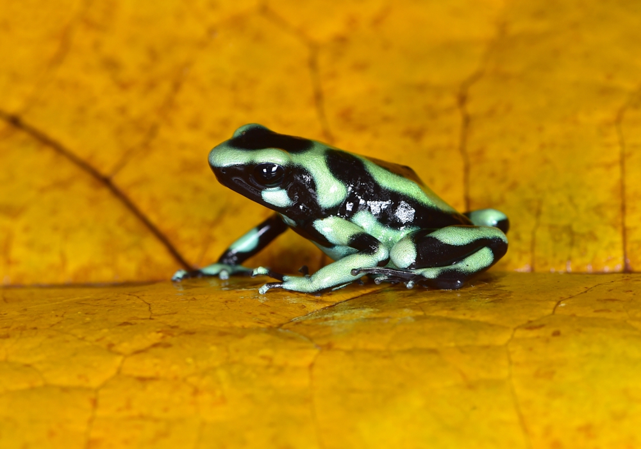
[request] the green and black poison dart frog at (349,216) how wide
Give it in mm.
[reply] 14 millimetres
[request] Length of the green and black poison dart frog at (349,216) in mm?
[reply] 30 millimetres
[request] What is the depth value of the green and black poison dart frog at (349,216) in mm?
[reply] 102 millimetres
